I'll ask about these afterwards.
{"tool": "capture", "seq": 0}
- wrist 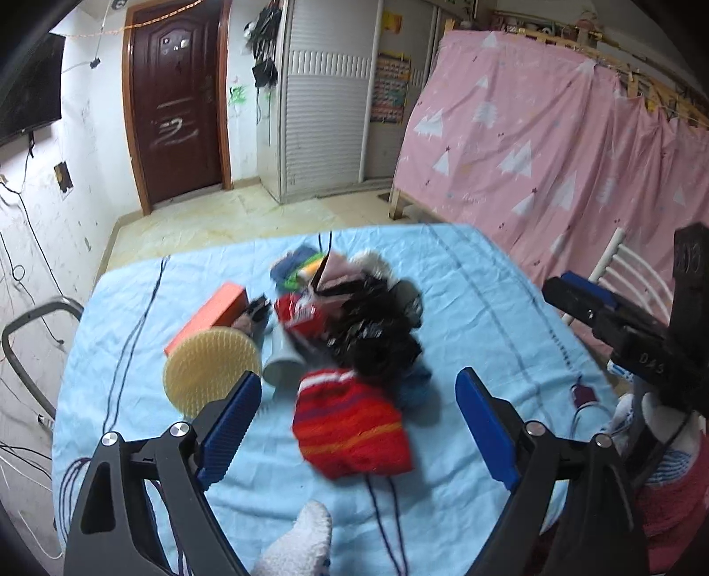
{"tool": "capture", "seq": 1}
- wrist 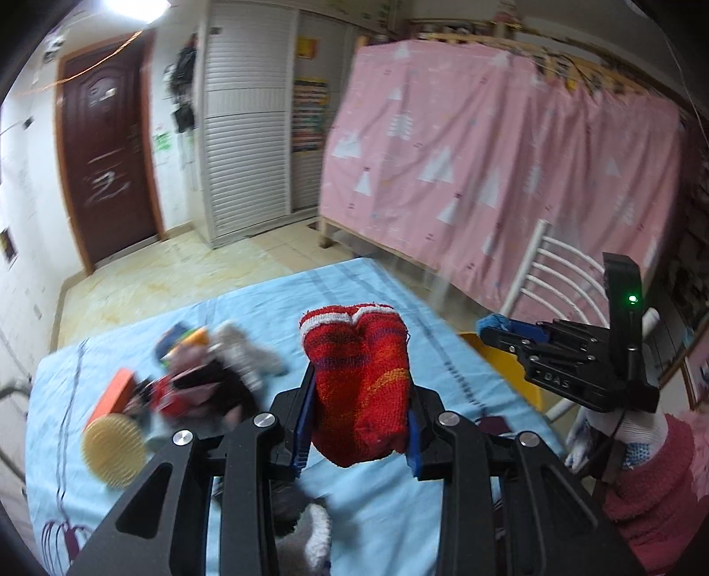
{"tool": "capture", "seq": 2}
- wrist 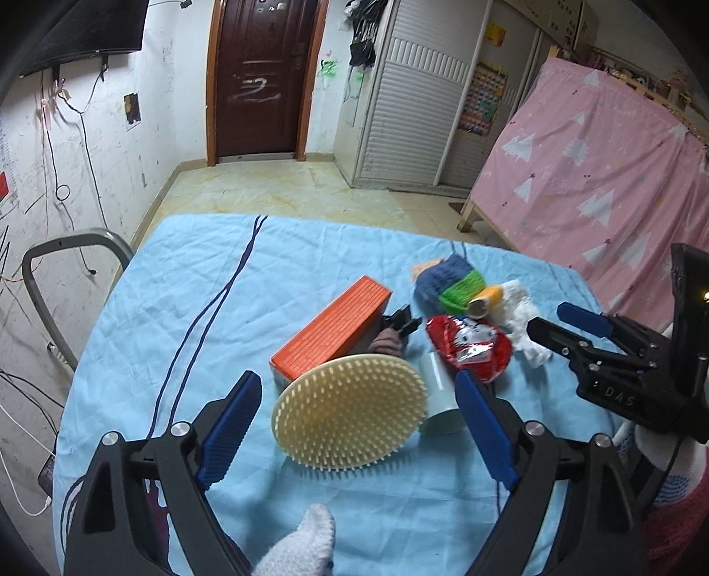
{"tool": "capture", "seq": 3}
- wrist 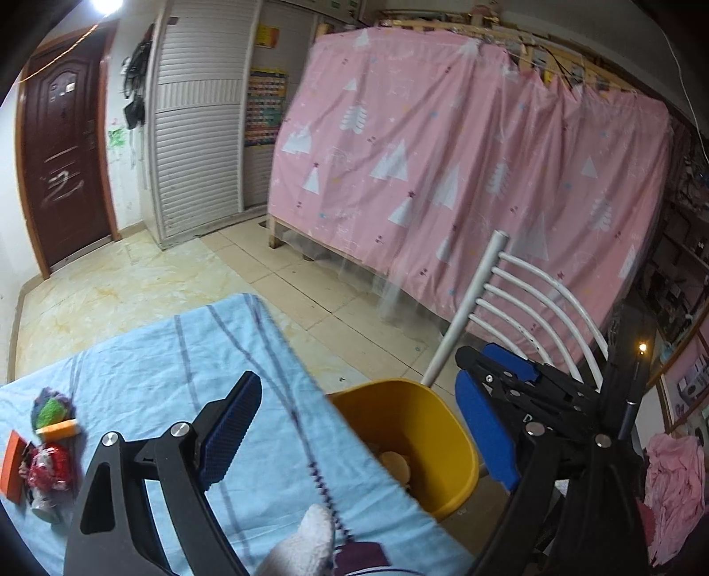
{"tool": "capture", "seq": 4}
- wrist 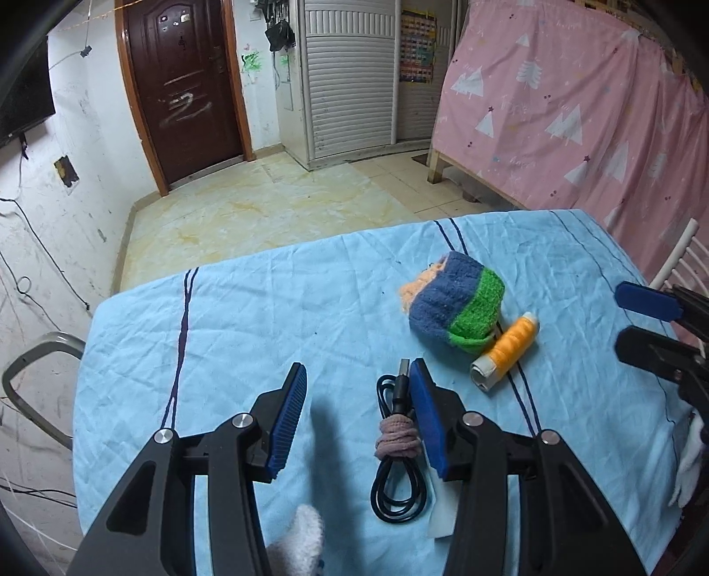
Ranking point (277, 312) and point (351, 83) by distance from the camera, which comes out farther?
Point (351, 83)
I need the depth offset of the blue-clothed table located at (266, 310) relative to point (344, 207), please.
About -135.2 cm
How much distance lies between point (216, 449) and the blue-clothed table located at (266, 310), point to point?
About 10.8 cm
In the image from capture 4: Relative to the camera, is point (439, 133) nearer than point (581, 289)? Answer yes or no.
No
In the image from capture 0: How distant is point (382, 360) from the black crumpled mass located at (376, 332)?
About 1.9 cm
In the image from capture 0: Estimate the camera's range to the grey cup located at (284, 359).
About 17.5 cm
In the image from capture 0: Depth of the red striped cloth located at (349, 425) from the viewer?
About 14.4 cm
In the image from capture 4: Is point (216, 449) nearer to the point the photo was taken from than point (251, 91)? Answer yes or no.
Yes
